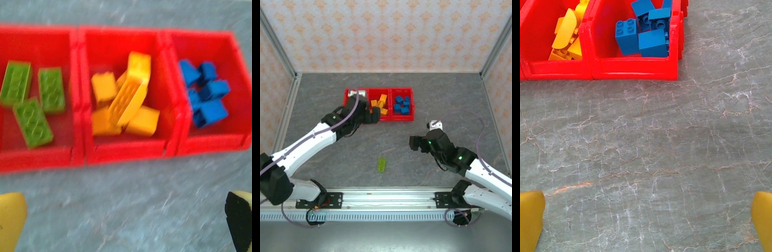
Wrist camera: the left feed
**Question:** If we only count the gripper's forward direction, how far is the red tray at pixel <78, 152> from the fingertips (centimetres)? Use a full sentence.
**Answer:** For the fingertips to be even with the red tray at pixel <78, 152>, the arm must advance 13.9 centimetres.

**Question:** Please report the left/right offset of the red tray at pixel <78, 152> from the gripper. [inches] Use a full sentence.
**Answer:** Measured sideways from the fingers, the position of the red tray at pixel <78, 152> is 2.1 inches to the left.

